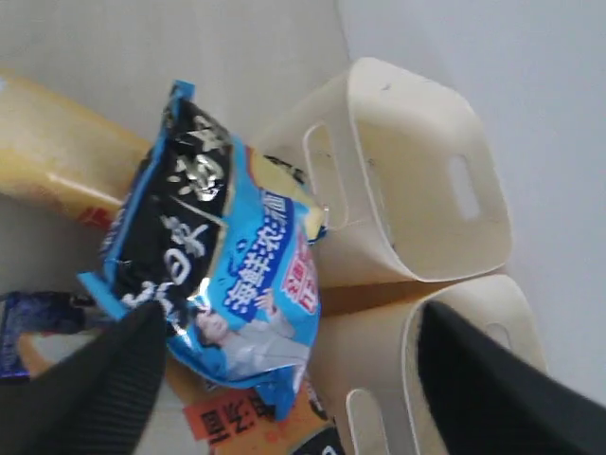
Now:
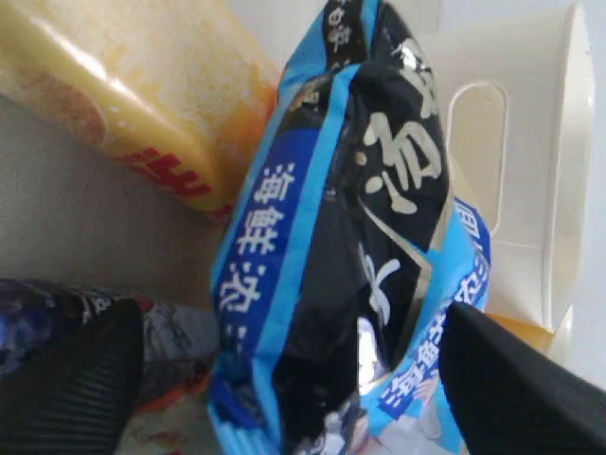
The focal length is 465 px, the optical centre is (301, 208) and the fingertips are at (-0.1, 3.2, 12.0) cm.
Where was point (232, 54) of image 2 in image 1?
[119, 148]
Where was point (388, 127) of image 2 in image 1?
[188, 160]
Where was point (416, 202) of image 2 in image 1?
[211, 194]
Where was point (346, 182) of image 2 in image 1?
[159, 190]
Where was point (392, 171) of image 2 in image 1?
[195, 181]
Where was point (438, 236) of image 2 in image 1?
[229, 208]
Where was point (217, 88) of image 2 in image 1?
[113, 167]
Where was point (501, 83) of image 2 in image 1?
[325, 121]
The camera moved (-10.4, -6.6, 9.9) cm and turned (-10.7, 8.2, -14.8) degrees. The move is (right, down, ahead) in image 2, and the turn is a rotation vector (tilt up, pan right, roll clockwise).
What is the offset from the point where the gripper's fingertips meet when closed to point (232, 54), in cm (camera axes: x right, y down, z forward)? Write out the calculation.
Match in image 1: (119, 148)
Lens distortion: small
Corrected for the turn = (119, 148) rotated by (10.7, -8.2, 14.8) degrees = (62, -11)
Disparity in x = 62 - 232 = -170 px
Pixels from centre = 62 - 301 = -239 px
Depth = (focal length · move right - pixels from centre · move ahead) / disparity = (465 · (-10.4) - (-239) · 9.9) / (-170) = (-4836 - (-2366.1)) / (-170) = -2469.9 / (-170) = 14.5 cm
Right of the camera = (x - centre x) · depth / focal length = (232 - 301) · 14.5 / 465 = -2.2 cm
Down from the camera = (y - centre y) · depth / focal length = (54 - 208) · 14.5 / 465 = -4.8 cm
Offset = (right, down, depth) - fingertips = (-2.2, -4.8, 14.5) - (-0.1, 3.2, 12.0) = (-2.1, -8.0, 2.5) cm
Is that point where the fingertips would close? no
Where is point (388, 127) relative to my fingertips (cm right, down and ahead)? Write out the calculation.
Match in image 1: (188, 160)
Lens distortion: small
Corrected for the turn = (188, 160) rotated by (10.7, -8.2, 14.8) degrees = (138, 26)
Disparity in x = 138 - 388 = -250 px
Pixels from centre = 138 - 301 = -163 px
Depth = (focal length · move right - pixels from centre · move ahead) / disparity = (465 · (-10.4) - (-163) · 9.9) / (-250) = (-4836 - (-1613.7)) / (-250) = -3222.3 / (-250) = 12.9 cm
Right of the camera = (x - centre x) · depth / focal length = (388 - 301) · 12.9 / 465 = 2.4 cm
Down from the camera = (y - centre y) · depth / focal length = (127 - 208) · 12.9 / 465 = -2.2 cm
Offset = (right, down, depth) - fingertips = (2.4, -2.2, 12.9) - (-0.1, 3.2, 12.0) = (2.5, -5.4, 0.9) cm
Is that point where the fingertips would close? no
